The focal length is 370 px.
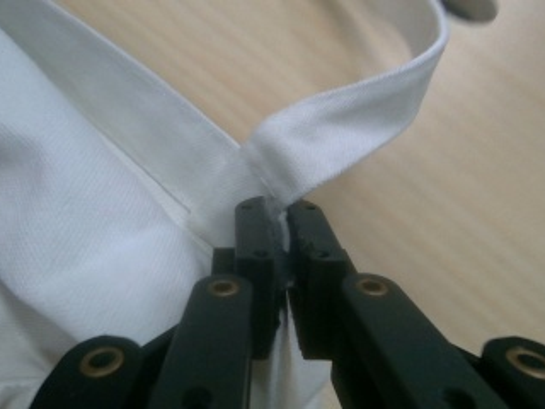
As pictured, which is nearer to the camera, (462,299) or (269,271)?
(269,271)

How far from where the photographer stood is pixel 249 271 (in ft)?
0.25

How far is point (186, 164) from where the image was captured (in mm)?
155

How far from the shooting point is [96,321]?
0.09 m

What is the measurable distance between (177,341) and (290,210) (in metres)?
0.05

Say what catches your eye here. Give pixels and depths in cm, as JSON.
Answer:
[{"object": "bag", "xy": [33, 212], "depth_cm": 10.4}, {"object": "white strap", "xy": [356, 120], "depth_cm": 10.9}]

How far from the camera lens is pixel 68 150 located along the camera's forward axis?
4.72 inches

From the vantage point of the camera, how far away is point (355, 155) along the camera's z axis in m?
0.11

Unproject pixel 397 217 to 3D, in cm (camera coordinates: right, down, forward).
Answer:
(5.5, 0.6, 17.1)

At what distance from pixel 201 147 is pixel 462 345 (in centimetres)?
13.0

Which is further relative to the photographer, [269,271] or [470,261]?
[470,261]

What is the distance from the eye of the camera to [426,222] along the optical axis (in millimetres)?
173

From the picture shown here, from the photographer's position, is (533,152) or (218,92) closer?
(218,92)

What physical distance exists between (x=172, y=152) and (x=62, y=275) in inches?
2.89

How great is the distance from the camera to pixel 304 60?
200 millimetres

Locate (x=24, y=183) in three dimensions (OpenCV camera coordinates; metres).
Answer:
(-0.077, -0.007, 0.108)

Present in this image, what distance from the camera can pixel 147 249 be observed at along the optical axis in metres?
0.12

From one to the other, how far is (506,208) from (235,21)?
0.17 m
